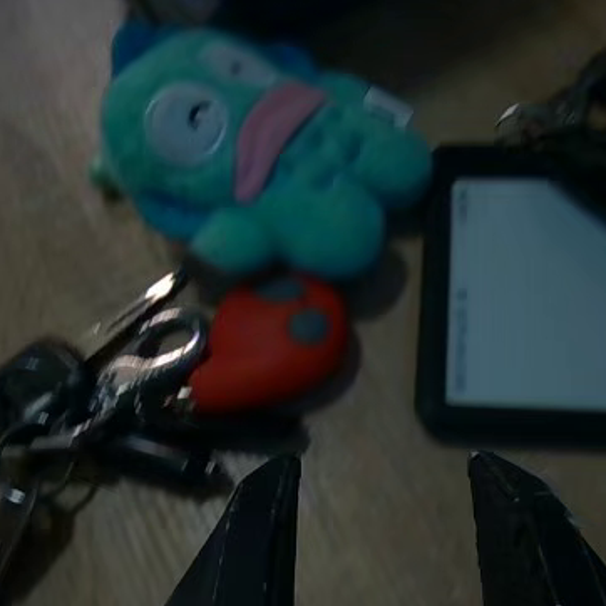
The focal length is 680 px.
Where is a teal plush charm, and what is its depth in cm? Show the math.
Pixel: (263, 159)
Endpoints: (101, 126), (420, 196)
Apparent span = sqrt((420 - 101)^2 + (196 - 126)^2) = 327 px
Actual span: about 10.0 cm
Depth = focal length * actual span / apparent span = 680 * 10.0 / 327 = 20.8 cm
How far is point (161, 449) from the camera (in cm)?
19.1
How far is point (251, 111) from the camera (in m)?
0.197
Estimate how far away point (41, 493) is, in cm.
19.6
